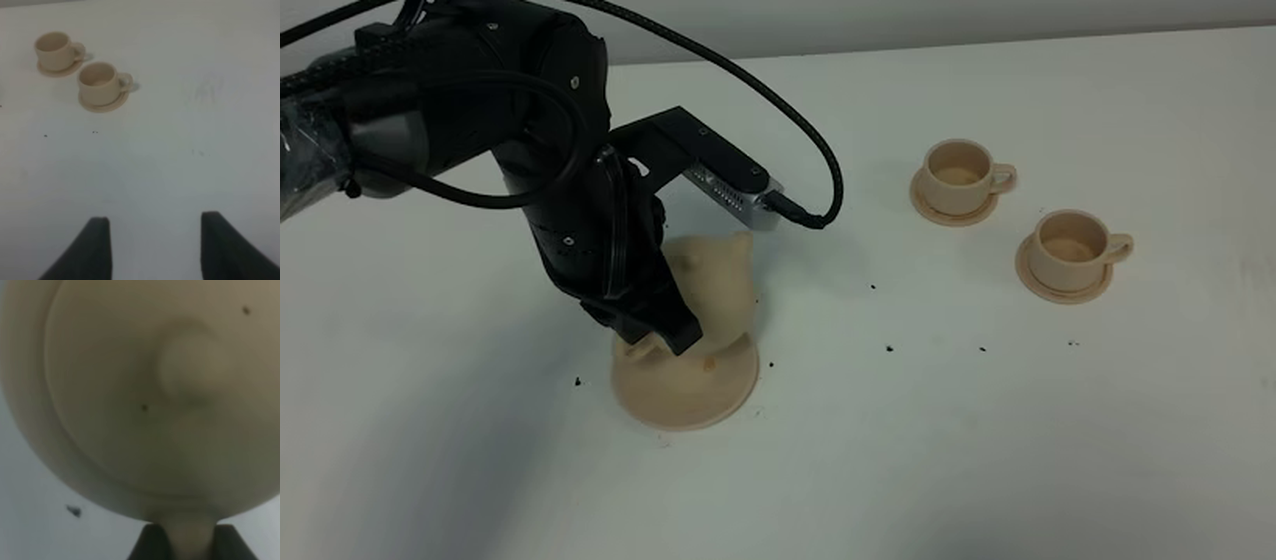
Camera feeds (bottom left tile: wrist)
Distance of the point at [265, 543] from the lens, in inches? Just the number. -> 9
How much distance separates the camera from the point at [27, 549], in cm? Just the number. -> 23
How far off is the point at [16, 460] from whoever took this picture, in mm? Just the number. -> 208
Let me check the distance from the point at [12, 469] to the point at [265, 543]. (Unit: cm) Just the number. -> 13
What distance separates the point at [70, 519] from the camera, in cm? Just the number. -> 22
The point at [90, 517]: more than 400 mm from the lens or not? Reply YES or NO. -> NO.
